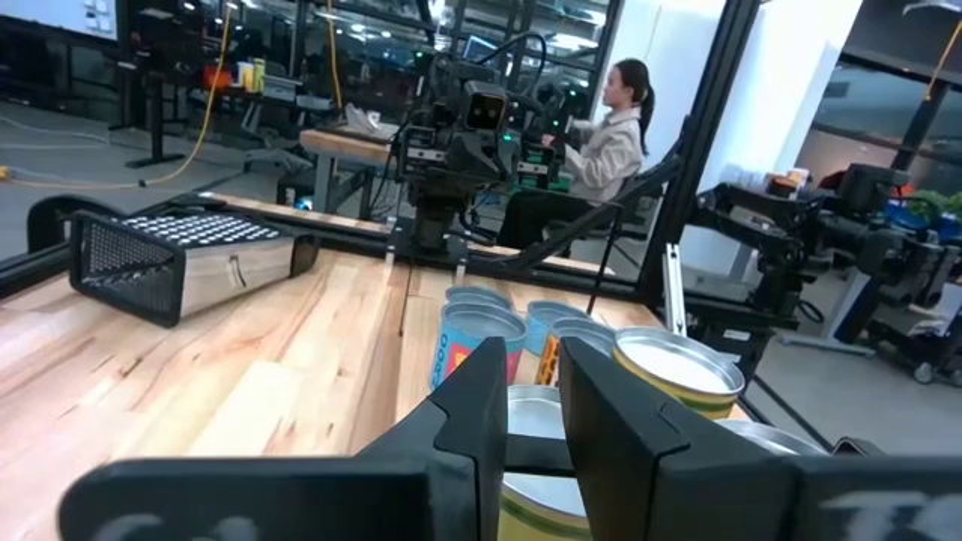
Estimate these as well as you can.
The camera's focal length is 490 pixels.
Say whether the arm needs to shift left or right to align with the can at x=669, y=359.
right
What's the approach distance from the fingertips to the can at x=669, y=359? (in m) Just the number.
0.126
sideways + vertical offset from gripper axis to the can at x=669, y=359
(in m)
right: 0.085 and down: 0.072
